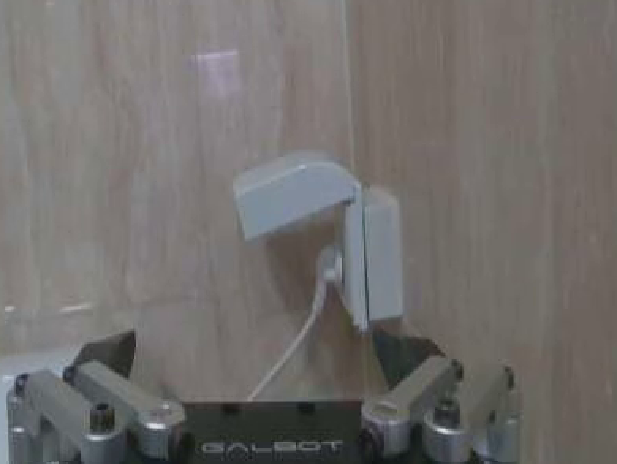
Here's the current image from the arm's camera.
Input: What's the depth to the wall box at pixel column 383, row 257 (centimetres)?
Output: ~49.2 centimetres.
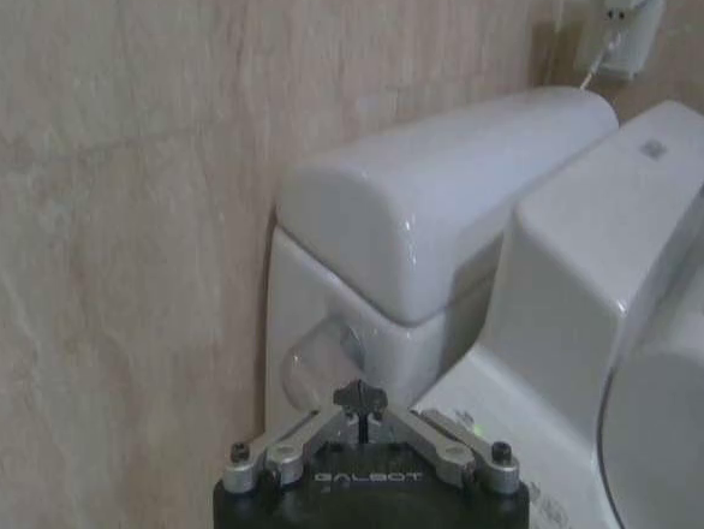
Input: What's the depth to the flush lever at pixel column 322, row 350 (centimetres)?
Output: ~26.2 centimetres.
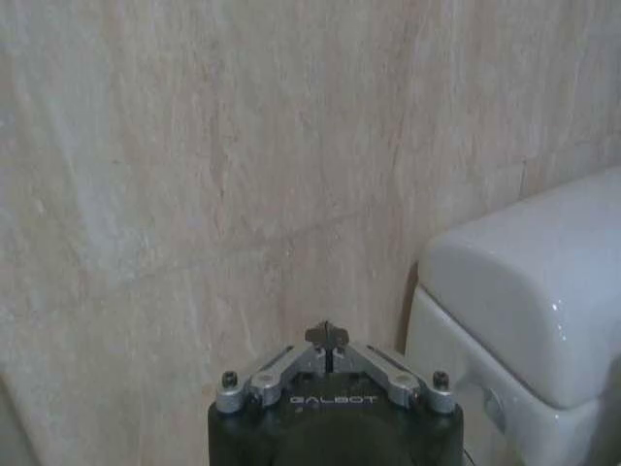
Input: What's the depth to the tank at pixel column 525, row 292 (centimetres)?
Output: ~23.1 centimetres.
